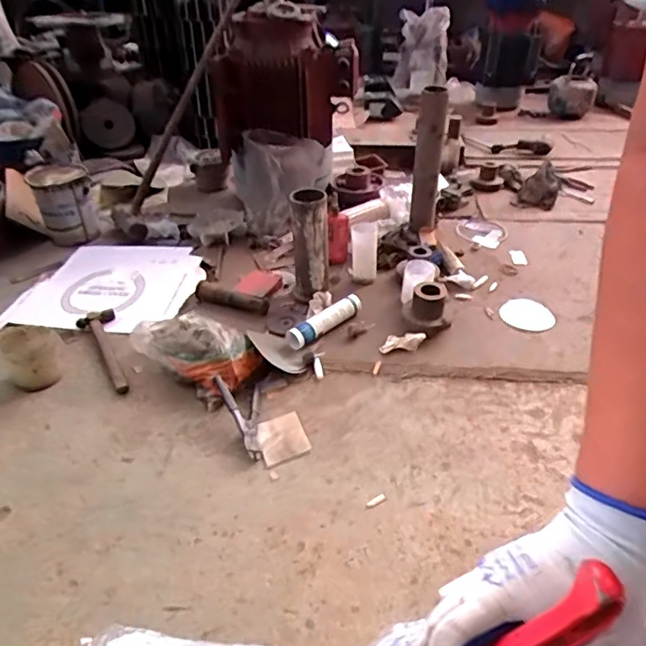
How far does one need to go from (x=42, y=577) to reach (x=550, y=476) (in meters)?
0.92

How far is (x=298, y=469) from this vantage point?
109.1 cm

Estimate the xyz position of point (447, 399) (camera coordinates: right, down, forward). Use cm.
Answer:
(27.5, 17.0, 123.2)

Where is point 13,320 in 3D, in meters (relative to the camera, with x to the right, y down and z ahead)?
(-0.890, -0.007, 1.602)

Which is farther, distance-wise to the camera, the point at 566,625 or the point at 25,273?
the point at 25,273

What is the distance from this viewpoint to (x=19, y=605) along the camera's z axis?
880mm

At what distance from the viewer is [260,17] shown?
2005 mm

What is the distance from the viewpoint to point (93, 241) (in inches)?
84.86

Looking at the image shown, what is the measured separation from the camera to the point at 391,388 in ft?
4.18

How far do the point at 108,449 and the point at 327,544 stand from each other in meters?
0.52

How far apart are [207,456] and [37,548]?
0.33 metres

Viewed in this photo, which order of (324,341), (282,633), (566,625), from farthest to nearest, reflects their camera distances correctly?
(324,341)
(282,633)
(566,625)

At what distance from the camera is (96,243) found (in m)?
2.13

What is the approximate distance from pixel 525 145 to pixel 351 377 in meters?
1.87

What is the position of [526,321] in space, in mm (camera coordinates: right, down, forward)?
(538, -5, 1471)

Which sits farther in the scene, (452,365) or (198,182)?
(198,182)

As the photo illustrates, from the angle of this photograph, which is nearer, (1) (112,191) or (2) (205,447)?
(2) (205,447)

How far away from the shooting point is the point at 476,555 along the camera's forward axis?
0.92 m

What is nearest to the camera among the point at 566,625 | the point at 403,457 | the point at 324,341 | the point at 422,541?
the point at 566,625

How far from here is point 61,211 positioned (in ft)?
7.01

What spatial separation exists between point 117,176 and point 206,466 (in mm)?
1888

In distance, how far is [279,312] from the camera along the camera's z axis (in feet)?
5.03

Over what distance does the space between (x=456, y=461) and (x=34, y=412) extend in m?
0.93
